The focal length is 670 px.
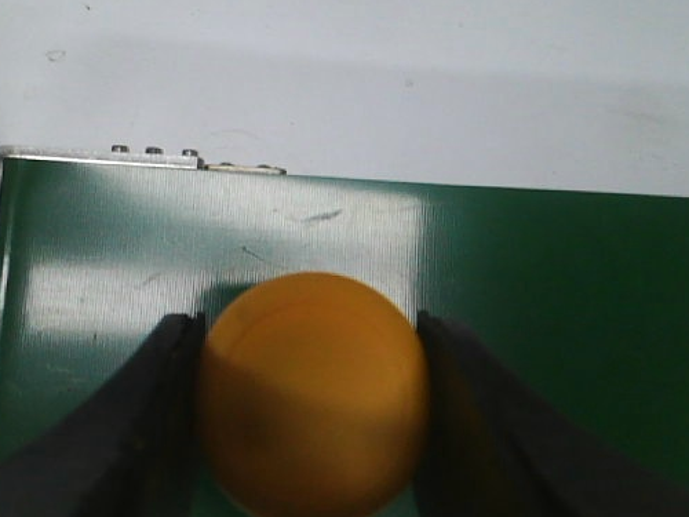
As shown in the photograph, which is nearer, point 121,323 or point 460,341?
point 460,341

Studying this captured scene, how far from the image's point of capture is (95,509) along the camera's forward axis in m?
0.065

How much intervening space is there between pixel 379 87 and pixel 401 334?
0.843 ft

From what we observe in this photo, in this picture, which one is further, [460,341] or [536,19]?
[536,19]

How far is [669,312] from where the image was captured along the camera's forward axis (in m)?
0.286

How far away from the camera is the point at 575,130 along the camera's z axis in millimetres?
360

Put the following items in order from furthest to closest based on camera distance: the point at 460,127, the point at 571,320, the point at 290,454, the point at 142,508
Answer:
the point at 460,127 → the point at 571,320 → the point at 290,454 → the point at 142,508

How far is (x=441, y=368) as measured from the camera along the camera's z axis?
0.110 m

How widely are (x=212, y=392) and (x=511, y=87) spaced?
294mm

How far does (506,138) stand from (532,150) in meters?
0.015

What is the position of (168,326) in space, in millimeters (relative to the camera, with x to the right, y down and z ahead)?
(-29, 11, 112)

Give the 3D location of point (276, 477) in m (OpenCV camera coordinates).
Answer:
(-0.010, 0.033, 0.105)

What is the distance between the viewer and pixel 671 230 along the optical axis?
0.288 meters

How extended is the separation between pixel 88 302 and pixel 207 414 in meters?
0.168

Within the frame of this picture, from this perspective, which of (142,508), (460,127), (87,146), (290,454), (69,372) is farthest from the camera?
(460,127)

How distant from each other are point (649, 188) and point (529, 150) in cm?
6.6

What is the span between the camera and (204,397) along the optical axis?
110mm

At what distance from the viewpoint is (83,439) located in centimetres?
7.8

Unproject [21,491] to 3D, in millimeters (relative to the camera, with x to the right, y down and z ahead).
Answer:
(-31, 23, 67)

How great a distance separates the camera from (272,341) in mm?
109

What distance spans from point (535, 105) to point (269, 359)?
11.48 inches

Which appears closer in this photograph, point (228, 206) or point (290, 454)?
point (290, 454)

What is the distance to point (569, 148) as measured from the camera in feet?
1.178
